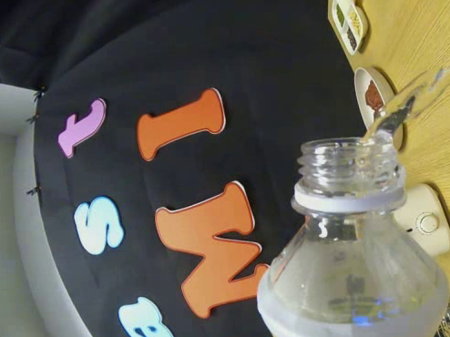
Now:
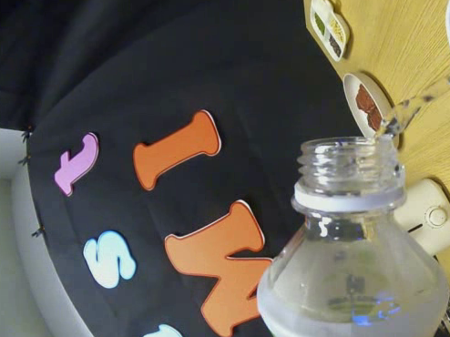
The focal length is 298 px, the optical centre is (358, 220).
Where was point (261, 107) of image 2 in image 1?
[271, 91]
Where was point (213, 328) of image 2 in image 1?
[191, 306]
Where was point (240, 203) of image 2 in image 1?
[235, 184]
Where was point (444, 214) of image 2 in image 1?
[435, 221]
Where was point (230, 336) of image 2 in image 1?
[207, 316]
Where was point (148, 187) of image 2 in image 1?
[148, 157]
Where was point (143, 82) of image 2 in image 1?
[159, 54]
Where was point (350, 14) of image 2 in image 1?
[370, 8]
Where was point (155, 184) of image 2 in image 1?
[154, 155]
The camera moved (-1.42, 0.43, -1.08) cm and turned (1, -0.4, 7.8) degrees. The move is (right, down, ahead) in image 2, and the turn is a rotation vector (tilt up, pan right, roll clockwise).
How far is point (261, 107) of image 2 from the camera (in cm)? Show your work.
In image 1: (271, 91)
Lens distortion: too large to triangulate
Depth by eye: about 68.7 cm
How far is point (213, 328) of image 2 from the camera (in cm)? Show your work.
In image 1: (191, 306)
Lens distortion: too large to triangulate
Depth by eye: about 72.4 cm
